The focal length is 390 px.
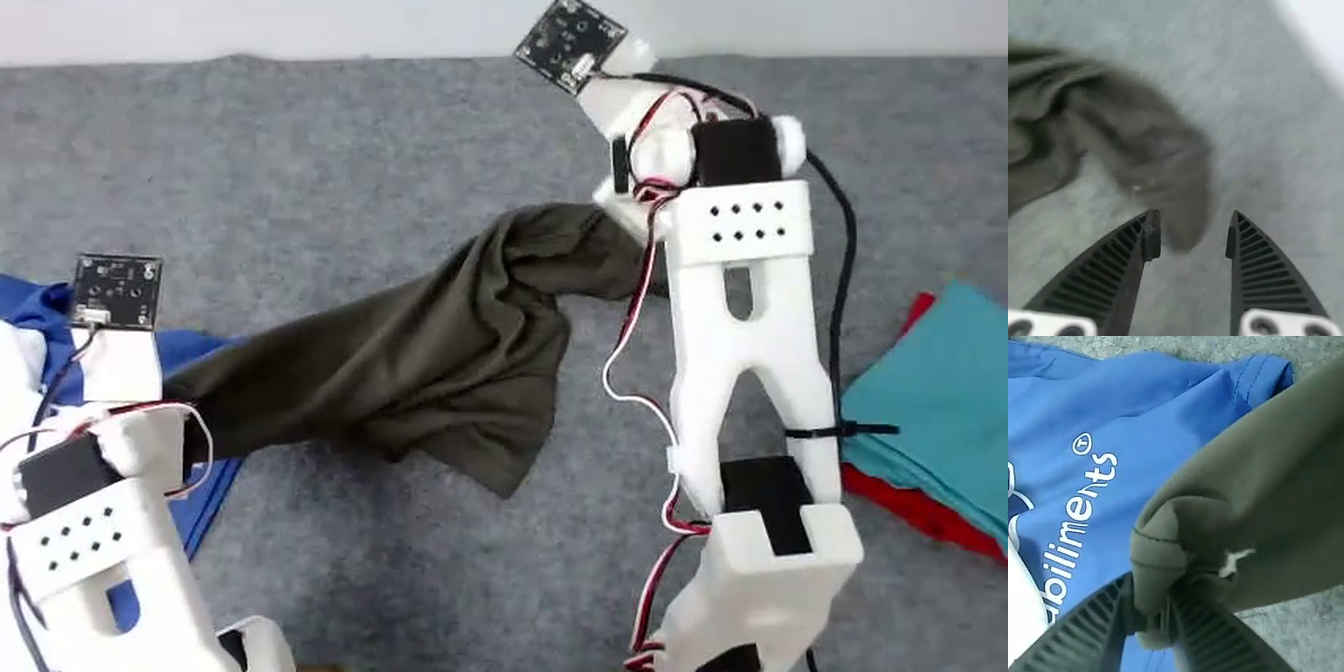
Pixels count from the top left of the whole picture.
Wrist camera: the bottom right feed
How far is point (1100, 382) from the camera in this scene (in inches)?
8.07

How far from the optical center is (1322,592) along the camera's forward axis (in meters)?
0.196

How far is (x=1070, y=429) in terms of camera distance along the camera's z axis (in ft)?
0.697

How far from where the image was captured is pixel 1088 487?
20.7cm

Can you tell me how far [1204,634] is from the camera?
10.0 cm

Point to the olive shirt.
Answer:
(1313, 481)

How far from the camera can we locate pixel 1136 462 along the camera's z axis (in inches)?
7.92

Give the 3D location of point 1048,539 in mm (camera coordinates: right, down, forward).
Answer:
(-69, 19, 214)

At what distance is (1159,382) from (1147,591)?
0.386 feet

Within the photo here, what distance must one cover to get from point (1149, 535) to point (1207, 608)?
2.7 cm

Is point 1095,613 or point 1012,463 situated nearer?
point 1095,613

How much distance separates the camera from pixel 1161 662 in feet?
0.665

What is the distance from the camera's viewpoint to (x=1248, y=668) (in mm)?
86

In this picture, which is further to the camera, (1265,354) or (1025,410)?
(1025,410)

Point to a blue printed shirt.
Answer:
(1112, 418)

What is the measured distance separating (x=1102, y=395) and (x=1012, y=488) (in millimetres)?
72

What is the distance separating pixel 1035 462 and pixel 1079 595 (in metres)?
0.077

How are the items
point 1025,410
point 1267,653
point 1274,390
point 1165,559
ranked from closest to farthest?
point 1267,653 < point 1165,559 < point 1274,390 < point 1025,410

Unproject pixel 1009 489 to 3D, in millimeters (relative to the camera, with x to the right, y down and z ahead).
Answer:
(-93, -8, 221)
